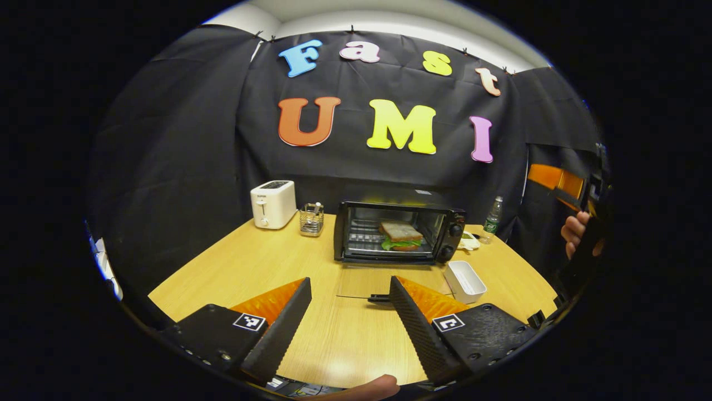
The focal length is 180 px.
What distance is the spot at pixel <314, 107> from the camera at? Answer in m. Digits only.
0.706

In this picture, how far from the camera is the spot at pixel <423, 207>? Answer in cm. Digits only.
39.0

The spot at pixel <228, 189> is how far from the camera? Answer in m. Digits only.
0.721

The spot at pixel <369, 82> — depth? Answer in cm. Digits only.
67.3

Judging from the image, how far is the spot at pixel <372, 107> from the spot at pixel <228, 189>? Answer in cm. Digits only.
82.5

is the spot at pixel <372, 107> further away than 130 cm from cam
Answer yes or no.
no

